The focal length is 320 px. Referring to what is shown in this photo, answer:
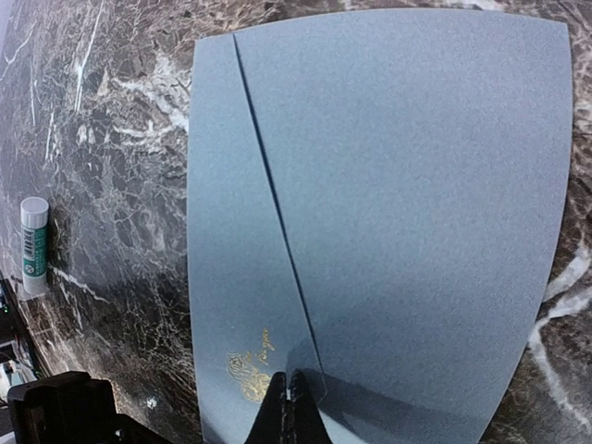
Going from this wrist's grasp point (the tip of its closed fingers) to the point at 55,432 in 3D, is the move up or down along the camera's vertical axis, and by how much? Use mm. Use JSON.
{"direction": "down", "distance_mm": 51}

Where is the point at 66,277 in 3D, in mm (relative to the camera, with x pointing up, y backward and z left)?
(-41, -196, 166)

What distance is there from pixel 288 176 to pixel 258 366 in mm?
66

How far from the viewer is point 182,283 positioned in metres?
0.119

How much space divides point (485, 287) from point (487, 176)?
2.5 centimetres

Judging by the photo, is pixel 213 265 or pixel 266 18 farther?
pixel 213 265

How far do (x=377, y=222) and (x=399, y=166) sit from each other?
1.4 cm

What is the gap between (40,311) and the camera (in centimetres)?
27.4

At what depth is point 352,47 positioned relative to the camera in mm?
72

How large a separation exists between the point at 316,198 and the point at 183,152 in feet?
0.182

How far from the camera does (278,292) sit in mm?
93

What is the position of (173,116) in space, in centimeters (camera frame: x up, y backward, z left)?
(4.0, -10.9, 4.3)

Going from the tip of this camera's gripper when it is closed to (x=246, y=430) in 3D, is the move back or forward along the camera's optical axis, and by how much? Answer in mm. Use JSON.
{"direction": "forward", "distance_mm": 19}

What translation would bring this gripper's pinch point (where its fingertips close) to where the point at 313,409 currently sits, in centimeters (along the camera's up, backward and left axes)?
(0.5, 2.4, -0.6)

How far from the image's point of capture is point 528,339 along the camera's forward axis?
0.194ft

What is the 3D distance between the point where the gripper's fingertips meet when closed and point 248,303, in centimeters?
3.0

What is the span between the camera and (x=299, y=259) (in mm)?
88

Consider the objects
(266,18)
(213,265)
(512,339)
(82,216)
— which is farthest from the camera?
(82,216)

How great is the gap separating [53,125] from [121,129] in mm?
111

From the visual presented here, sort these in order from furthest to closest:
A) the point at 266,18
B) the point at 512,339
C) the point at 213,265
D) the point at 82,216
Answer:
the point at 82,216 → the point at 213,265 → the point at 266,18 → the point at 512,339

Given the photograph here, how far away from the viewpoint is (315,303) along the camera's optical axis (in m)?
0.087

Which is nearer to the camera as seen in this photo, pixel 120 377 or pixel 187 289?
pixel 187 289

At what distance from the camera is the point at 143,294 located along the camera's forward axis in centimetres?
13.6

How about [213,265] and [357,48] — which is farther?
[213,265]

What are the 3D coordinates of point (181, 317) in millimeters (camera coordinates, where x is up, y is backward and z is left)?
(-39, -123, 44)

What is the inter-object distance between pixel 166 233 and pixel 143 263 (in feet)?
0.080

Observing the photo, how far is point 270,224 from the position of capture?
9.2 cm
